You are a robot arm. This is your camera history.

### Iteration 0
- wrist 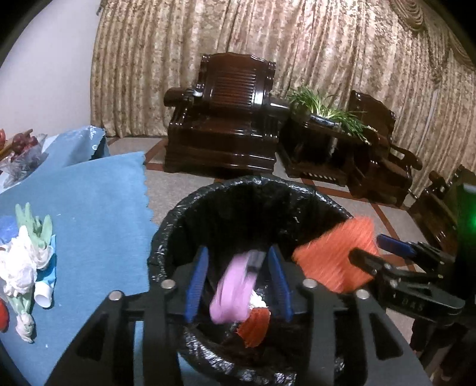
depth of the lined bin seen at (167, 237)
211 mm

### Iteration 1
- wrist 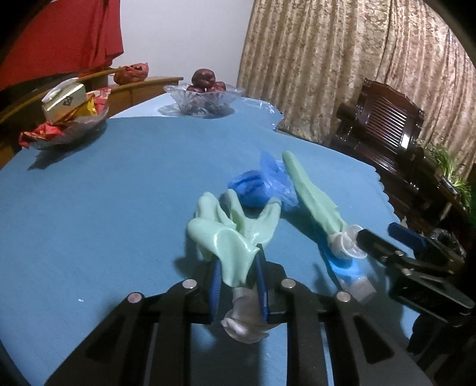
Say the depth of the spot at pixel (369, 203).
288 mm
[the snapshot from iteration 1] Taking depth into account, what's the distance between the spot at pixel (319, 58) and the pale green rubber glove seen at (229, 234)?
2240 mm
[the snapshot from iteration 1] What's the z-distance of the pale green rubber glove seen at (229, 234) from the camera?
110 mm
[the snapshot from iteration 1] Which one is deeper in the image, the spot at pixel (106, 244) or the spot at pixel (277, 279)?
the spot at pixel (106, 244)
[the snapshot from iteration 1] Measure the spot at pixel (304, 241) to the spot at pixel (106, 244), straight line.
230 mm
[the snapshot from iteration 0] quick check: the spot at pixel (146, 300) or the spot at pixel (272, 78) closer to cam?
the spot at pixel (146, 300)
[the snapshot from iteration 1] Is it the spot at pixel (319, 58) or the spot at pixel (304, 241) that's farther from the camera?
the spot at pixel (319, 58)
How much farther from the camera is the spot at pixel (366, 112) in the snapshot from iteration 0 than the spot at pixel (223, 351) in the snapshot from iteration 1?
1316 mm
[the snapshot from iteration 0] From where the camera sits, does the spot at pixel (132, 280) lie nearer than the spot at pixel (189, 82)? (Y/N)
Y
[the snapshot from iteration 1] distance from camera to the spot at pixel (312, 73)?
1531 mm
